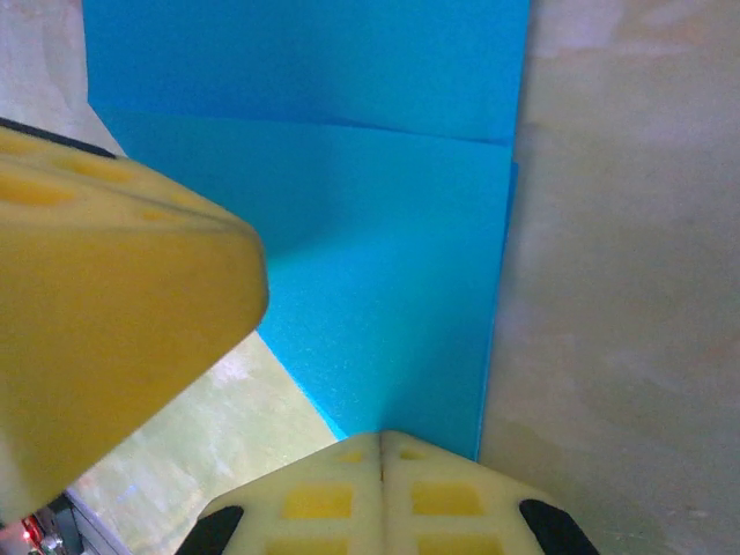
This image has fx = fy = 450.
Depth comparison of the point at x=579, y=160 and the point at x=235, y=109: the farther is the point at x=235, y=109.
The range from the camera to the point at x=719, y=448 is 2 inches.
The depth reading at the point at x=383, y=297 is 3 inches.
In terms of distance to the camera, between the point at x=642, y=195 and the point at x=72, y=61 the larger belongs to the point at x=72, y=61.
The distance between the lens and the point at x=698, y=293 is 2 inches.
